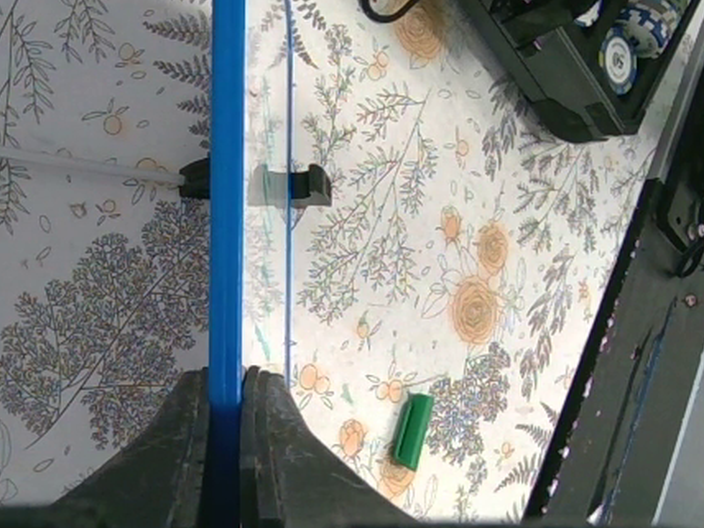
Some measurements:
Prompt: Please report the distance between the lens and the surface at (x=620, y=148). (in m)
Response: 0.549m

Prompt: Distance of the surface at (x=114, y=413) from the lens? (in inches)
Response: 11.6in

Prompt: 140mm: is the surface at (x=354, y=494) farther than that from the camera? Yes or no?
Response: no

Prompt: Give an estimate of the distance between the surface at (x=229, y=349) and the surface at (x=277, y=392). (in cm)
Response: 1.3cm

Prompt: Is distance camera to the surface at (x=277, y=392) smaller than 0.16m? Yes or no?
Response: yes

